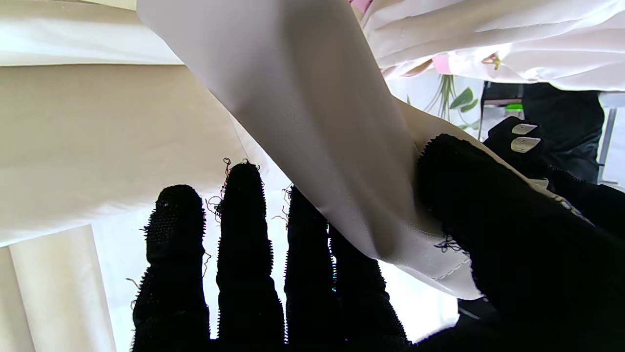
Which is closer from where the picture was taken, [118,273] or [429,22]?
[429,22]

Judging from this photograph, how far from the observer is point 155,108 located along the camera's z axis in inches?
16.28

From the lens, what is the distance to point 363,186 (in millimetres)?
85

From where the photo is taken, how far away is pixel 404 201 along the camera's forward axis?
0.088 metres

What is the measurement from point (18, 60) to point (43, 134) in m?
0.094

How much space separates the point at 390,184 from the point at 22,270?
473mm

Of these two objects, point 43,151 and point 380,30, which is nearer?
point 380,30

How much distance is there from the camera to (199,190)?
44.9 cm

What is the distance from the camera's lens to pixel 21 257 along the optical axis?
330 millimetres

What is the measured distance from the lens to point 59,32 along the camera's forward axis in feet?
1.099

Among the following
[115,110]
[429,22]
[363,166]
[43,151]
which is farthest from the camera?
[115,110]

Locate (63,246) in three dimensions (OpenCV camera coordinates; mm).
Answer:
(-328, 95, 353)

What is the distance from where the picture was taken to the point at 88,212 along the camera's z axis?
1.202ft

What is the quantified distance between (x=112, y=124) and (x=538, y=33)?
1.676ft

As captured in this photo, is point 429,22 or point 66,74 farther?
point 66,74

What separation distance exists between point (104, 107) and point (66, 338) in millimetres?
323

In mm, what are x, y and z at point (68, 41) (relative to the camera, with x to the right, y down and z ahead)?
(-312, -175, 343)

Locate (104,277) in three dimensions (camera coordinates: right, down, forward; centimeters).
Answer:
(-29.5, 14.7, 38.3)

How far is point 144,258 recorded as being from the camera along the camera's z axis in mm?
414

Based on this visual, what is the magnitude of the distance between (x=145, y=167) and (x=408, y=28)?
399 mm

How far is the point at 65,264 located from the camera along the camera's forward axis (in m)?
0.356

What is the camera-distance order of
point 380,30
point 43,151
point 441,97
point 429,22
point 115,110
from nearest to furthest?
1. point 429,22
2. point 380,30
3. point 43,151
4. point 115,110
5. point 441,97

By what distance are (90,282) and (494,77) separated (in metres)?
0.766
